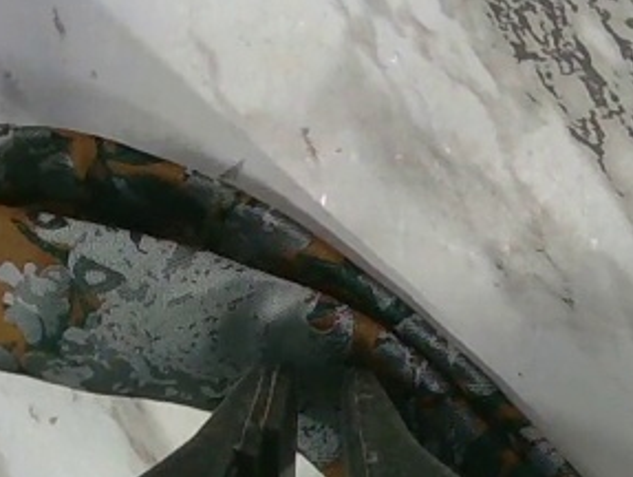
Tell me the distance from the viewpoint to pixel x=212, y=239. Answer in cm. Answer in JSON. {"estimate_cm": 15.1}
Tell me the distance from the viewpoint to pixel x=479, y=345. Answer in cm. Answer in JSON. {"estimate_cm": 14.0}
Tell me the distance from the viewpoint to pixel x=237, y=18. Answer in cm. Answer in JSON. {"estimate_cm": 15.9}
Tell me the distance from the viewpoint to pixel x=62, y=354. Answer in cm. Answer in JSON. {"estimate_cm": 14.7}
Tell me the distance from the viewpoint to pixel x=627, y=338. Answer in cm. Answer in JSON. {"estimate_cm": 12.5}
